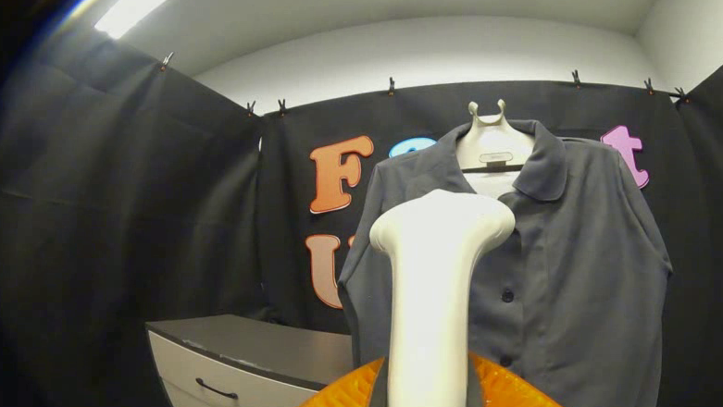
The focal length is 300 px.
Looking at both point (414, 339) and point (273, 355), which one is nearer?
point (414, 339)

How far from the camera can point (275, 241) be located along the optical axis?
126.8 centimetres

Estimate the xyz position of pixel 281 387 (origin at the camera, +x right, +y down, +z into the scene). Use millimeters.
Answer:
(-148, 327, 392)

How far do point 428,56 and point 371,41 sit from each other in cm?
49.5

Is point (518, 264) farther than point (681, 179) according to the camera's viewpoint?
No

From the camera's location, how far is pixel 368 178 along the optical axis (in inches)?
45.57

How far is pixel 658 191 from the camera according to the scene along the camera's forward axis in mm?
706

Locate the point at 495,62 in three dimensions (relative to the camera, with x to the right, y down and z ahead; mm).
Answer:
(779, -1057, 1588)

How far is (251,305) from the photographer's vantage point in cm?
117.6

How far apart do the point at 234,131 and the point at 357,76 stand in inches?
36.46

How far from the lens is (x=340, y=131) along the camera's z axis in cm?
129.6

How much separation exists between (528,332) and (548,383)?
0.292 ft

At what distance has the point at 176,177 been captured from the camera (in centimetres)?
98.8

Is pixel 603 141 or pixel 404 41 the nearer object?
pixel 603 141

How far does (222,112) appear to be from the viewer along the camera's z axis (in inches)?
48.54

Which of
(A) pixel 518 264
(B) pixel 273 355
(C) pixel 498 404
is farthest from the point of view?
(B) pixel 273 355

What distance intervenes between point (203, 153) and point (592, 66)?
2317mm

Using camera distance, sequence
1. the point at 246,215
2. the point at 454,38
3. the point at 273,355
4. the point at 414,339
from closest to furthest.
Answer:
the point at 414,339 < the point at 273,355 < the point at 246,215 < the point at 454,38

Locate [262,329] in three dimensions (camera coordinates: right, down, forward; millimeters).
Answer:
(-271, 356, 689)

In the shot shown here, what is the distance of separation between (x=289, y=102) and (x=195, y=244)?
3.174ft

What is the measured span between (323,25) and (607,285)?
8.691ft

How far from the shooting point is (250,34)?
212.4cm

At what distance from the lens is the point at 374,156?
118.6 cm
